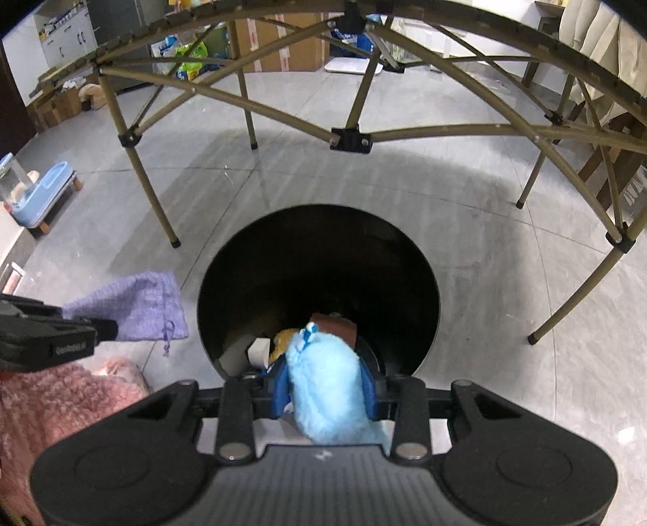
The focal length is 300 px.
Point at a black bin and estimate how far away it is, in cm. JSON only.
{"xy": [304, 260], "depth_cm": 38.8}
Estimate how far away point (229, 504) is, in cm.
4.0
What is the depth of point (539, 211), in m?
0.720
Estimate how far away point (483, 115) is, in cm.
106.0
